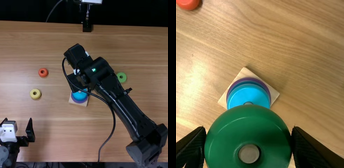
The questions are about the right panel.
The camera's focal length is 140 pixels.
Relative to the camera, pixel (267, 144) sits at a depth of 3.2 inches.
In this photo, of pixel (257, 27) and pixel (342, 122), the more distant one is pixel (342, 122).
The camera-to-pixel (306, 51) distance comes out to 10.5 inches.
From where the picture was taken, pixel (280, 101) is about 10.9 inches away.
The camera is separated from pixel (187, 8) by 8.9 inches.
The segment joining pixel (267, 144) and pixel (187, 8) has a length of 10.2 inches.
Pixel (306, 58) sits 10.6 inches from the camera.
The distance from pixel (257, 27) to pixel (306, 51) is 4.1 inches.
